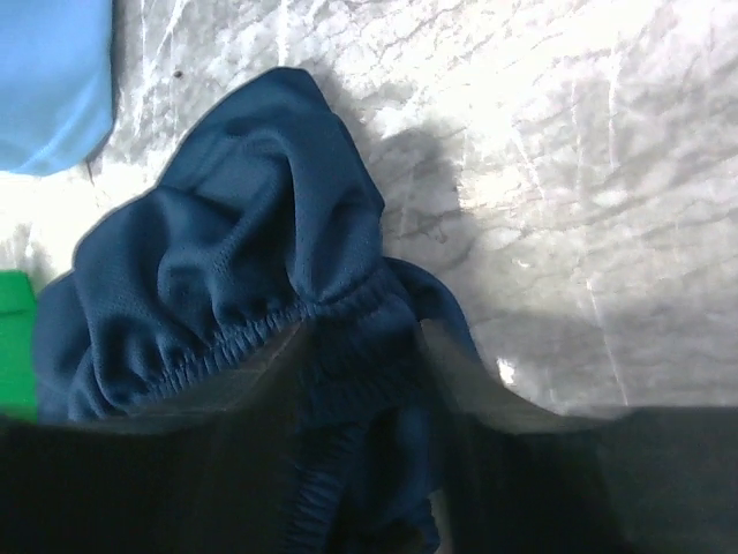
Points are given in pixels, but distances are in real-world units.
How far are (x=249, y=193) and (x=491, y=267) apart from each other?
92 millimetres

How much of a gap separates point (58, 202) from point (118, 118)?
0.10 meters

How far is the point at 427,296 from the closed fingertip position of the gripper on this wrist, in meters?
0.03

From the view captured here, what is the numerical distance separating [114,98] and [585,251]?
28.1 cm

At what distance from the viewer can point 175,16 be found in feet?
0.79

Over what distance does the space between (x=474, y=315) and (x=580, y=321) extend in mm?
38

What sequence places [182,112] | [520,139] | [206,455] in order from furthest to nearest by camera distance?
[182,112] → [520,139] → [206,455]

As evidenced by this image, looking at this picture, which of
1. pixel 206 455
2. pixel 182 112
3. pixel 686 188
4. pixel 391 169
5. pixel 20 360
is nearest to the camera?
pixel 206 455

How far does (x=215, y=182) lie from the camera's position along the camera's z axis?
169mm

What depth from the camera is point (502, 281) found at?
0.554 feet

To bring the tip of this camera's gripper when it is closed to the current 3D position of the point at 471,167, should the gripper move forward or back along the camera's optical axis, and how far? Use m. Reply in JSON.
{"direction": "forward", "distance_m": 0.021}

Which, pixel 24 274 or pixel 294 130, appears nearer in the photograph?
pixel 294 130

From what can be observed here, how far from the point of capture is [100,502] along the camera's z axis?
46mm

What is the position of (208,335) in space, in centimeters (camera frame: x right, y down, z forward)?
(-5.8, 2.0, 15.3)

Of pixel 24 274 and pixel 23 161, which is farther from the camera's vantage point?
pixel 24 274

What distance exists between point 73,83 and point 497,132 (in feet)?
0.78

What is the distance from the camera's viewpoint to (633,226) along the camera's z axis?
0.476 feet

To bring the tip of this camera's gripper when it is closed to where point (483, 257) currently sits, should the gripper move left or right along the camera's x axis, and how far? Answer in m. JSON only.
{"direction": "right", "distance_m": 0.045}

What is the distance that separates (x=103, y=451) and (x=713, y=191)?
0.16 m

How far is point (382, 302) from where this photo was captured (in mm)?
139

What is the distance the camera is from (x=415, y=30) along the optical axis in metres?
0.17

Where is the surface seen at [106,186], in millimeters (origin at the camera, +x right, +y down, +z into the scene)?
(-176, -57, 292)

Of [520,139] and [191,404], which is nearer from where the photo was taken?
[191,404]

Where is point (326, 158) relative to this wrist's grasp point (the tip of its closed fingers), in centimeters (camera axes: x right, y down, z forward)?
(-1.2, -5.7, 0.1)

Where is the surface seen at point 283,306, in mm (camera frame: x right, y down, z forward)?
(-30, 10, 144)

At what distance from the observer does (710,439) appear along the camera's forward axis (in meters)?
0.03

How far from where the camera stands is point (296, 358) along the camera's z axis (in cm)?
12.6
